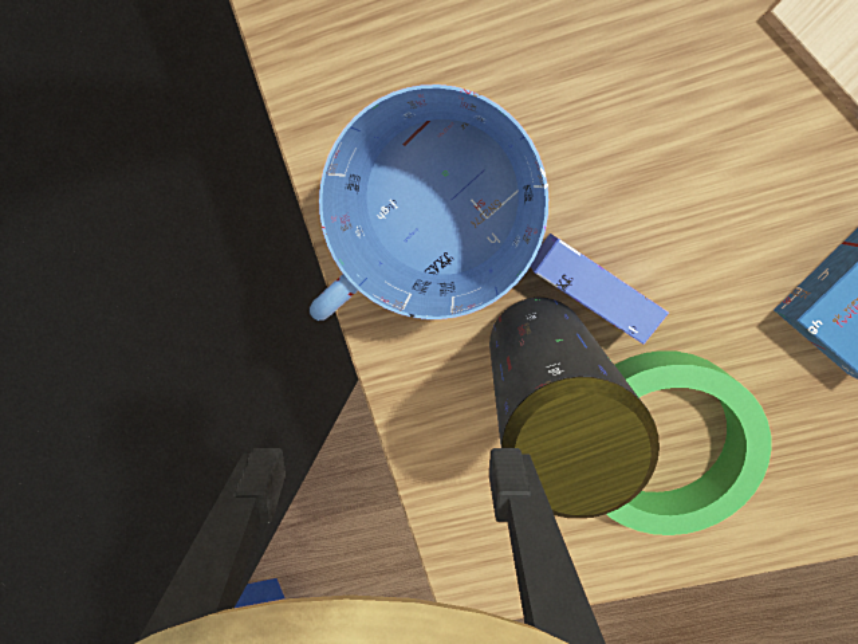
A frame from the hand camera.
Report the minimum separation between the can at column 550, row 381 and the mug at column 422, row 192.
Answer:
About 2.3 centimetres.
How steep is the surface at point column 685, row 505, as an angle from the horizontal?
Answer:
About 90 deg.
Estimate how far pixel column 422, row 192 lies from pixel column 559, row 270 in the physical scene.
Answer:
About 8.3 centimetres.
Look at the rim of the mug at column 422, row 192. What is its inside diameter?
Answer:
About 8.9 centimetres.
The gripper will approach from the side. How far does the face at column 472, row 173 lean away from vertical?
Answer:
About 90 deg.
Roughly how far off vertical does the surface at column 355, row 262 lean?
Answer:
About 1 deg.
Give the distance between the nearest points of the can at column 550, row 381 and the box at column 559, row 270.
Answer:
About 0.7 centimetres.
